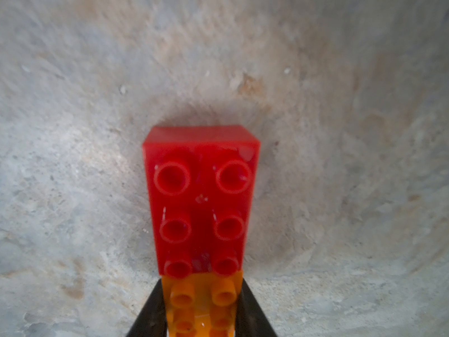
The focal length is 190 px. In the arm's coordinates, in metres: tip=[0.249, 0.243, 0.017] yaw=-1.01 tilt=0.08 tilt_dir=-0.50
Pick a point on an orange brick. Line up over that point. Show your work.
Orange brick: at (203, 300)
Going straight down, the gripper lands at: (199, 286)
Offset right in the image ≈ 0.001 m
Offset up in the image ≈ 0.013 m, after correcting for the viewing angle (in raw pixels, the point is below the landing spot)
Image right, in the arm's axes = (cos(yaw), sin(yaw)) = (cos(-1.01), sin(-1.01)) = (0.532, -0.847)
Image up, in the arm's axes = (-sin(yaw), cos(yaw)) = (0.847, 0.532)
Move = offset right · image right + offset up · image up = 0.001 · (0.532, -0.847) + 0.013 · (0.847, 0.532) = (0.012, 0.006) m
Target = tip + move = (0.249, 0.243) + (0.012, 0.006) = (0.261, 0.249) m
Distance to move = √(0.012² + 0.006²) = 0.013 m
Lined up already (within 0.02 m)? 0.013 < 0.02, so yes
